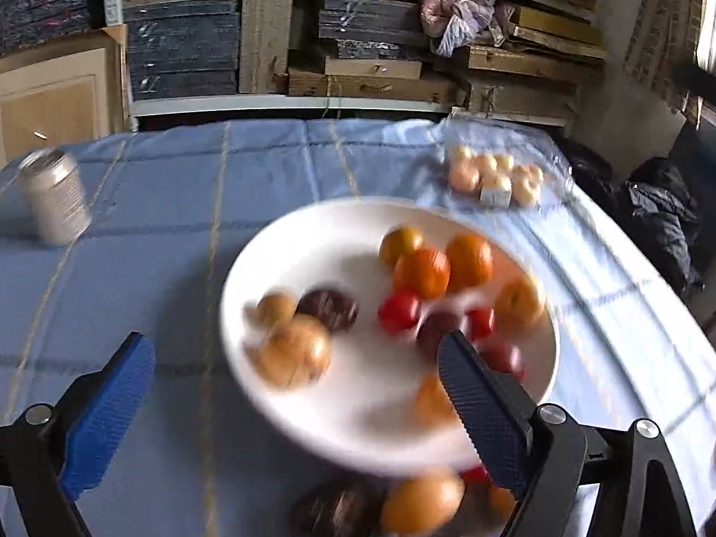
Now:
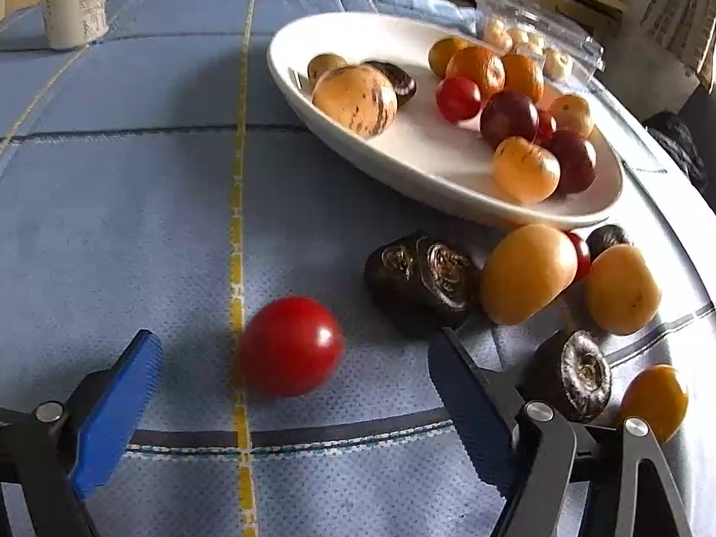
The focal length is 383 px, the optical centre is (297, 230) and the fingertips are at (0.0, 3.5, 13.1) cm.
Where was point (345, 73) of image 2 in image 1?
[280, 343]
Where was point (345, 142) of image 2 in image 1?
[276, 421]
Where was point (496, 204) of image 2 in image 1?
[394, 462]
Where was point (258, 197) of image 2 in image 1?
[222, 445]
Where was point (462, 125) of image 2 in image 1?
[401, 340]
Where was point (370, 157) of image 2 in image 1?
[294, 435]
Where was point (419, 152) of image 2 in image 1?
[354, 389]
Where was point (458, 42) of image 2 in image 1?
[407, 238]
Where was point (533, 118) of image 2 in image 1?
[464, 331]
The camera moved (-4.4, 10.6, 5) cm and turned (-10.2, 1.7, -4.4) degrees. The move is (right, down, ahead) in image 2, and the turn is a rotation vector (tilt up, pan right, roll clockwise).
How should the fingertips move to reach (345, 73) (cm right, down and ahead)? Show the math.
Same point in image 1: (280, 343)
Lens distortion: too large to triangulate
Depth by eye ≈ 18.4 cm
Right of the camera ≈ 2.5 cm
Down from the camera ≈ -8.1 cm
Offset = (right, down, depth) - fingertips = (2.5, -8.1, 18.4) - (0.0, 3.5, 13.1) = (2.5, -11.6, 5.3) cm
Between the fingers? no
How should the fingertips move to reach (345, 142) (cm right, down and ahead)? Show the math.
Same point in image 1: (276, 421)
Lens distortion: too large to triangulate
Depth by eye ≈ 15.7 cm
Right of the camera = (x - centre x) × depth / focal length = (345 - 297) × 15.7 / 383 = 2.0 cm
Down from the camera = (y - centre y) × depth / focal length = (142 - 230) × 15.7 / 383 = -3.6 cm
Offset = (right, down, depth) - fingertips = (2.0, -3.6, 15.7) - (0.0, 3.5, 13.1) = (2.0, -7.1, 2.6) cm
Between the fingers? no
